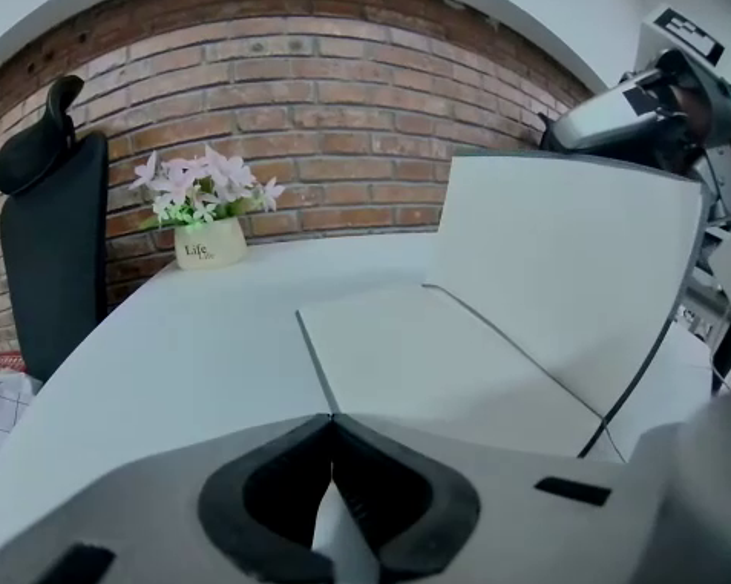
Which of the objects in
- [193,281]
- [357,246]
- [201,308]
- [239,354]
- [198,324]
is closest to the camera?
[239,354]

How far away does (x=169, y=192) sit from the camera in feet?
0.763

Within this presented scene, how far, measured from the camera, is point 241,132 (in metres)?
0.401

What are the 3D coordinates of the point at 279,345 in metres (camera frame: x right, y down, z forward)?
(-0.067, 0.043, 0.170)

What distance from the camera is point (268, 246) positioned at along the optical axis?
1.518 ft

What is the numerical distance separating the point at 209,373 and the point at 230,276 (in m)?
0.205

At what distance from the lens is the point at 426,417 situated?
4.70 inches

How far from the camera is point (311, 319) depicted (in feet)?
0.679

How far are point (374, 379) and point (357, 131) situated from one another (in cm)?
55.9

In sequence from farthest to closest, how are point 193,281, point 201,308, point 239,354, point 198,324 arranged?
point 193,281
point 201,308
point 198,324
point 239,354

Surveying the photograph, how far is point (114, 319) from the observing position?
17.7 centimetres

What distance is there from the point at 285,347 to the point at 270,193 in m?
0.347

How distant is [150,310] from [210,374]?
0.545ft

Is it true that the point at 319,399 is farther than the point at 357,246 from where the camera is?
No

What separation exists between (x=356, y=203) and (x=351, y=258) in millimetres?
248

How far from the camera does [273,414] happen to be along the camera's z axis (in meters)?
0.113

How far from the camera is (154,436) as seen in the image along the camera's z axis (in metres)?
0.082

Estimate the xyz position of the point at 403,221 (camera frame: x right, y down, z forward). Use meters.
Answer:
(0.107, -0.193, 0.628)

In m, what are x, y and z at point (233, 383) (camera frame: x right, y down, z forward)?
(-0.086, 0.061, 0.130)

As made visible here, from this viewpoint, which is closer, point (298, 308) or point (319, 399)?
point (319, 399)

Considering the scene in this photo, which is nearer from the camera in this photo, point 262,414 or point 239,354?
point 262,414

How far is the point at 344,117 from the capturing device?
466mm

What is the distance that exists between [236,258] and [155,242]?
0.925ft
